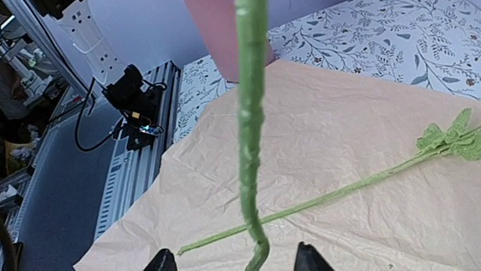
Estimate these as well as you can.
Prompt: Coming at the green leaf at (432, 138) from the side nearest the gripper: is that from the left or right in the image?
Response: Left.

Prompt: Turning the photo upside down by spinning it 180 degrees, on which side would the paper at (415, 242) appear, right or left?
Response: Left.

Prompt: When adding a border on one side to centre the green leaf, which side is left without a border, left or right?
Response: Left.

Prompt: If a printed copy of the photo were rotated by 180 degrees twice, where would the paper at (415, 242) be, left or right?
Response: Right.

